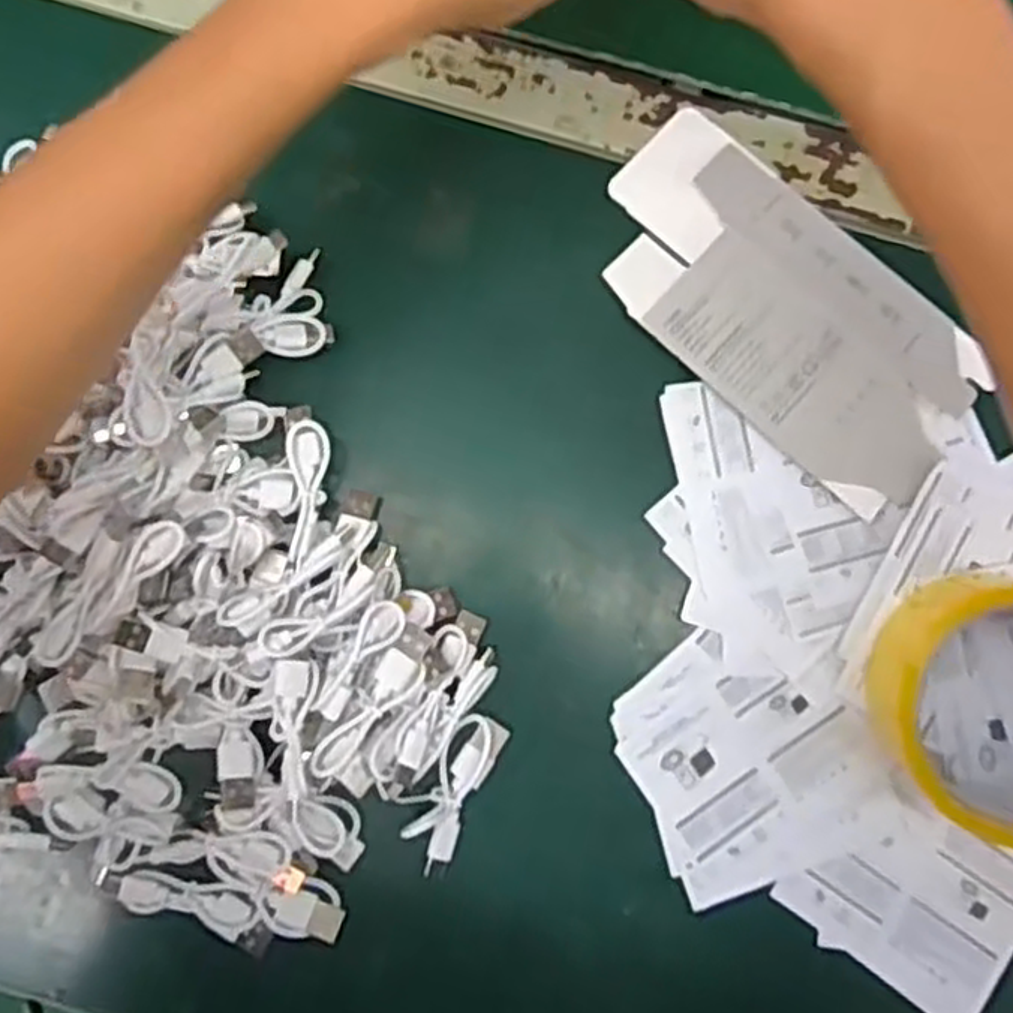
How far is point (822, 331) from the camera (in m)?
0.441
